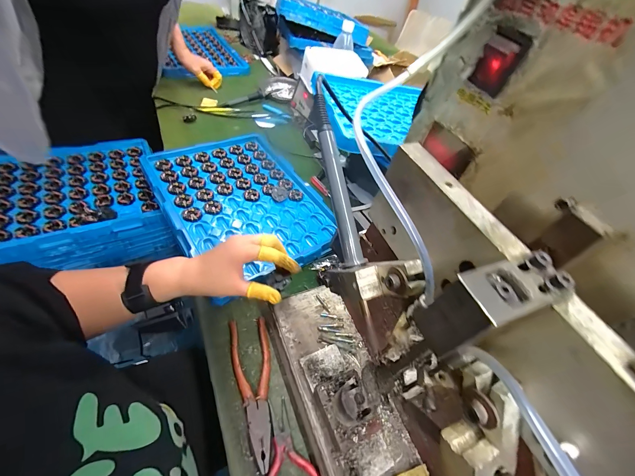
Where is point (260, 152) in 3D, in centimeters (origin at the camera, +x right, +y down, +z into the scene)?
(-13.5, -20.0, 65.4)

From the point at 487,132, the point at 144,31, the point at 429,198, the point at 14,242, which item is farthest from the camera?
the point at 144,31

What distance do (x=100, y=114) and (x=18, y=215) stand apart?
615 millimetres

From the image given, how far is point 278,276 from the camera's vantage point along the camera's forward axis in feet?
1.17

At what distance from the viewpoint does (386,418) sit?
1.011ft

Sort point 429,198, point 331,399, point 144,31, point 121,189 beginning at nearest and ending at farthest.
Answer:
point 429,198 → point 331,399 → point 121,189 → point 144,31

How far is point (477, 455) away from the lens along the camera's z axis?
0.416 feet

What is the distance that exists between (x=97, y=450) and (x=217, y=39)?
126.8 centimetres

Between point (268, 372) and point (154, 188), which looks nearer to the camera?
point (268, 372)

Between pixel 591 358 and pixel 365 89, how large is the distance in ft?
2.19

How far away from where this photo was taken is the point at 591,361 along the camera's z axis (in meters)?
0.10

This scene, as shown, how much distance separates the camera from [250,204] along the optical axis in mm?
543

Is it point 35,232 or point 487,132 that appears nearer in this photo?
point 487,132

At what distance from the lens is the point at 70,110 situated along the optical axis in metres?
0.93

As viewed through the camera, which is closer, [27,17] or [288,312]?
[288,312]

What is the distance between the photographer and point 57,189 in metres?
0.57

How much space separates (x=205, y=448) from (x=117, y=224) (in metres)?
0.44

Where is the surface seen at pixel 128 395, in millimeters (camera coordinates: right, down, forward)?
(-182, 152, 269)

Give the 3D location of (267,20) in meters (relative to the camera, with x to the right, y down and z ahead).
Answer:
(-0.181, -0.783, 1.000)

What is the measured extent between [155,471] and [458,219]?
32.7 centimetres

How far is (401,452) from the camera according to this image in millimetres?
291

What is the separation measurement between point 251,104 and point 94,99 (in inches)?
21.76

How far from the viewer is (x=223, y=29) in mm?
1181
